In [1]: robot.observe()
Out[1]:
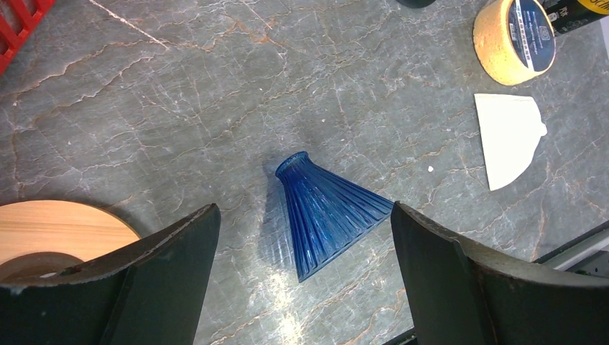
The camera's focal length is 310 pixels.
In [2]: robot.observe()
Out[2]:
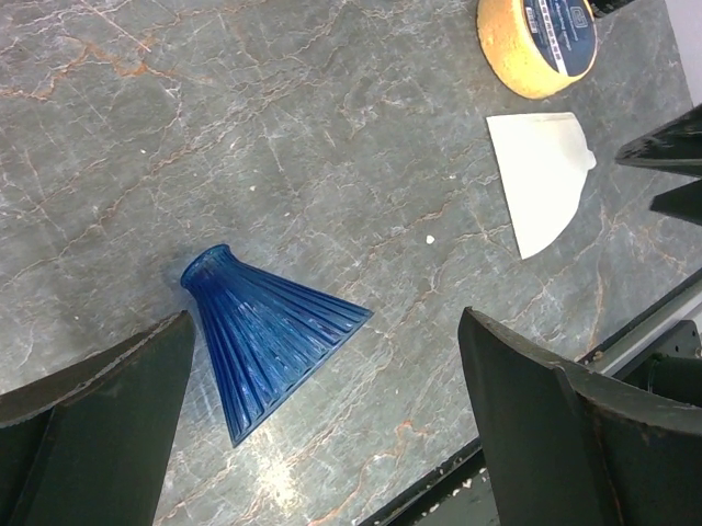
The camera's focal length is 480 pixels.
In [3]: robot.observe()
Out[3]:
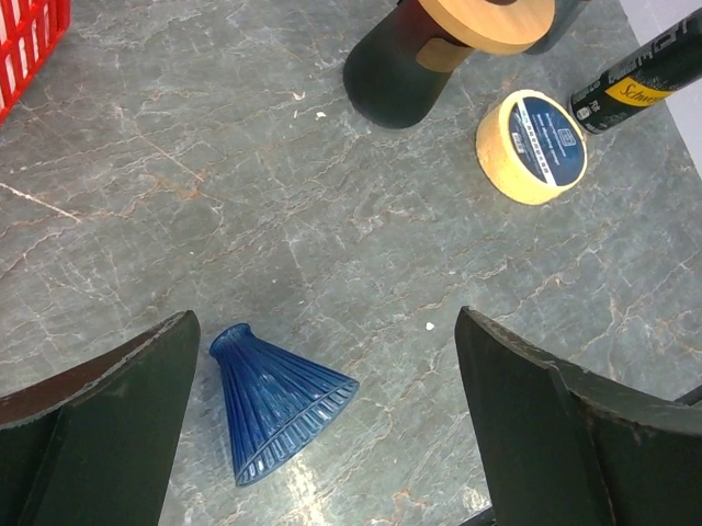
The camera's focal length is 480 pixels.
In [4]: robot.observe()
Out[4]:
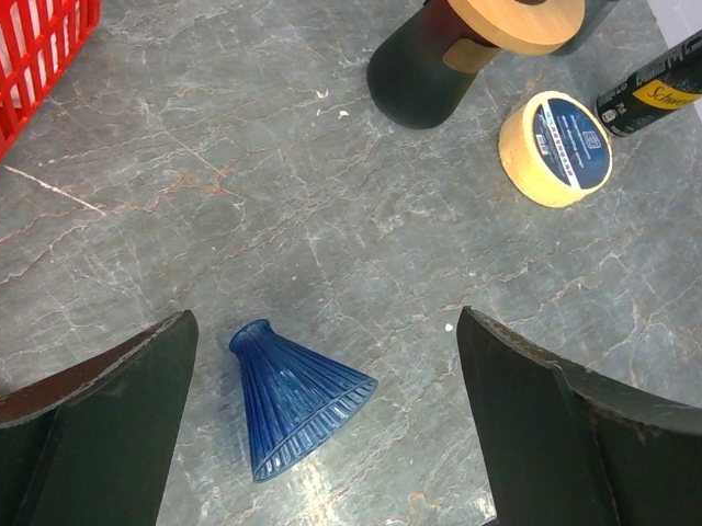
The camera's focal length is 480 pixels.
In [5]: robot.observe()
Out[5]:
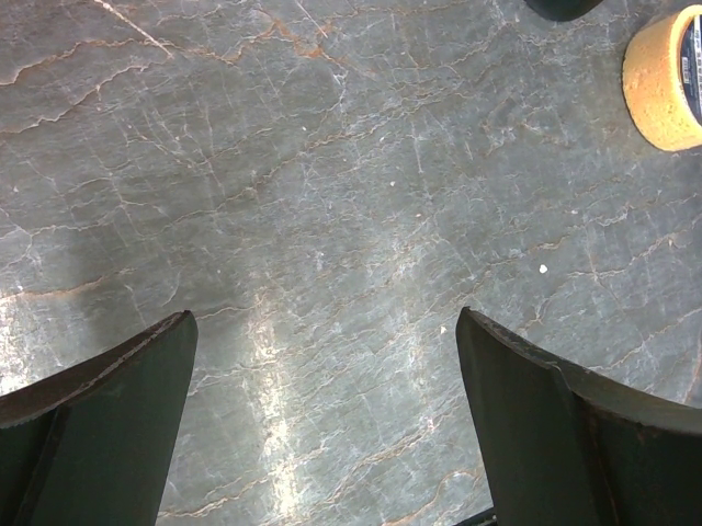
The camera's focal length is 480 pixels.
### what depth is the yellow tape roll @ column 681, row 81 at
~35.1 cm

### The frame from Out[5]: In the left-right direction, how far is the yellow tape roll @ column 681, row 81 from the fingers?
26.5 cm right

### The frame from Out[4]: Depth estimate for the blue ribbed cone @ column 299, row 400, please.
~27.9 cm

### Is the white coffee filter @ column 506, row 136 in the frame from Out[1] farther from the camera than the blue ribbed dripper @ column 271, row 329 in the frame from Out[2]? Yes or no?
yes

